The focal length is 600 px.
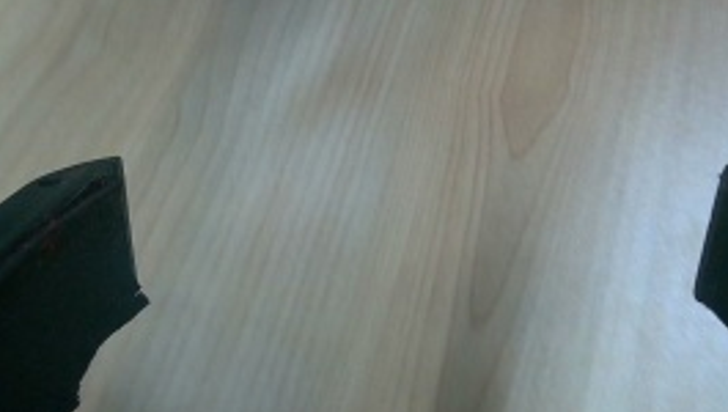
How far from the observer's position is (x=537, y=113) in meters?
0.209

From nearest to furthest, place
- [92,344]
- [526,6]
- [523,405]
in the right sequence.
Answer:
[92,344] < [523,405] < [526,6]

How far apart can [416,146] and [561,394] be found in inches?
3.61

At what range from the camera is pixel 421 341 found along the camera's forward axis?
18.7 cm

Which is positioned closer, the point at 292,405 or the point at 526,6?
the point at 292,405

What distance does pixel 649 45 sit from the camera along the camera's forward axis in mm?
213

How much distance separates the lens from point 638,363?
177mm

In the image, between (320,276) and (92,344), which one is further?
(320,276)

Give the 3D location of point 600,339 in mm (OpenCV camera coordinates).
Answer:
(70, 39, 180)

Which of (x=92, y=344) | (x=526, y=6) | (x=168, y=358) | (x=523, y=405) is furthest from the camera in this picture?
(x=526, y=6)

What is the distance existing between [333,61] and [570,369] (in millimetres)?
137

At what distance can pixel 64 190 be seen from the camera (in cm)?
7.3

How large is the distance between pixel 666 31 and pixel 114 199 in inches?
8.14

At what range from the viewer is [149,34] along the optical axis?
0.249m

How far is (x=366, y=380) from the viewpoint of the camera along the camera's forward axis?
186mm

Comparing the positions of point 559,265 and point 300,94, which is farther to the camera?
point 300,94

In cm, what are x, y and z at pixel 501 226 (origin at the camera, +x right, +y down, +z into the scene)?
(4.5, 0.6, 19.7)

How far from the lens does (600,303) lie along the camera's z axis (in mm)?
184

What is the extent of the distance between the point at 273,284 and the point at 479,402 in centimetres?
7.5

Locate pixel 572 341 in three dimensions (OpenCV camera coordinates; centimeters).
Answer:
(6.2, 4.0, 18.1)

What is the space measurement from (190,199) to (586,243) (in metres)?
0.137

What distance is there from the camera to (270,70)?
23.3cm

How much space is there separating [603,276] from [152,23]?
204mm
